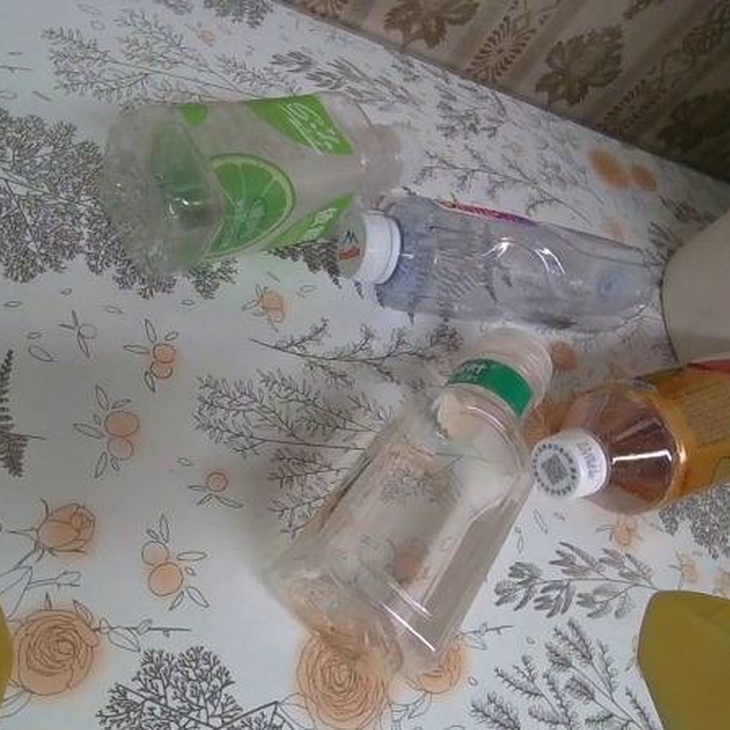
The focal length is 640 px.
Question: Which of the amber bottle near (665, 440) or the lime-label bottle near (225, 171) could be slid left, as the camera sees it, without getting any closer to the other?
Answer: the lime-label bottle

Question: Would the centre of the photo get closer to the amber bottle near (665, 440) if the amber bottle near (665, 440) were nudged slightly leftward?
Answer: yes

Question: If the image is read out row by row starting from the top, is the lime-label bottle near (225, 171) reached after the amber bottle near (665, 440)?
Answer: no

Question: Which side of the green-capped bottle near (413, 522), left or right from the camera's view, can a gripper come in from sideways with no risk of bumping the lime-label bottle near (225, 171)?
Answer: right

